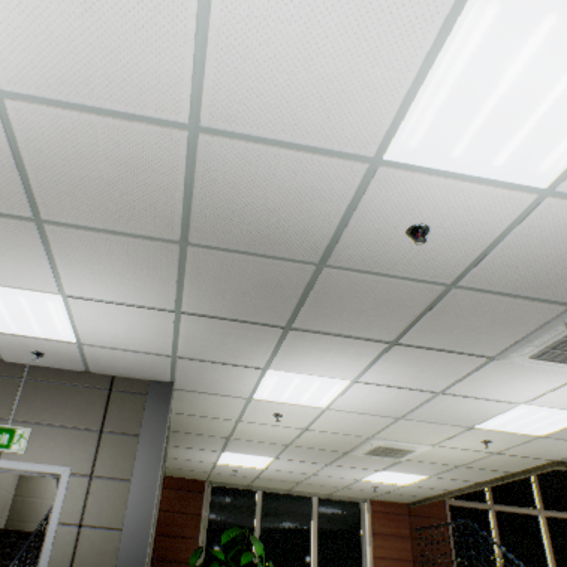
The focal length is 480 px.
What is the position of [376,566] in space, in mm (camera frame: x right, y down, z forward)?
(2102, 6533, 10791)

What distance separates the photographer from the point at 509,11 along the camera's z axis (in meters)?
2.08

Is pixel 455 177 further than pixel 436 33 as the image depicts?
Yes

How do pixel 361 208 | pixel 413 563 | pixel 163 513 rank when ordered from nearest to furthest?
pixel 361 208 < pixel 163 513 < pixel 413 563

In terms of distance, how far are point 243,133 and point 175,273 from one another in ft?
4.70

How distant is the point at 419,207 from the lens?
3018 mm

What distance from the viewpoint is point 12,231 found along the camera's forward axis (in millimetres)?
3284

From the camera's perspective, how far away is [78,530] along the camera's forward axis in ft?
15.0

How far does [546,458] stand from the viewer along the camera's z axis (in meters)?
7.60

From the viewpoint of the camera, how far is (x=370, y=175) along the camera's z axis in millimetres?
2830

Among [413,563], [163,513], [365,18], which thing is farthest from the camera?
[413,563]

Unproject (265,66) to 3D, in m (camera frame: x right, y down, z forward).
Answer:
(-0.09, -0.98, 2.27)

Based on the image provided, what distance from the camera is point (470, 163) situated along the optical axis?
2.73 m

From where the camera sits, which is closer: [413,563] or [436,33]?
[436,33]

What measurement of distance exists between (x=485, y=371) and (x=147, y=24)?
172 inches

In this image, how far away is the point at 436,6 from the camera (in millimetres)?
2064

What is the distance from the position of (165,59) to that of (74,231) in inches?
60.6

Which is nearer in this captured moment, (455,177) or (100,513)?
(455,177)

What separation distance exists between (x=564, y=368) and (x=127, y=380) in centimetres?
458

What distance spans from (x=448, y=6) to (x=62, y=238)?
8.83 ft

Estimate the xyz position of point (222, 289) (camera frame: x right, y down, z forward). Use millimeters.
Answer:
(-510, 60, 3849)

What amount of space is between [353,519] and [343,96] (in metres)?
11.3

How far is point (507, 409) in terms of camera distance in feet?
19.2
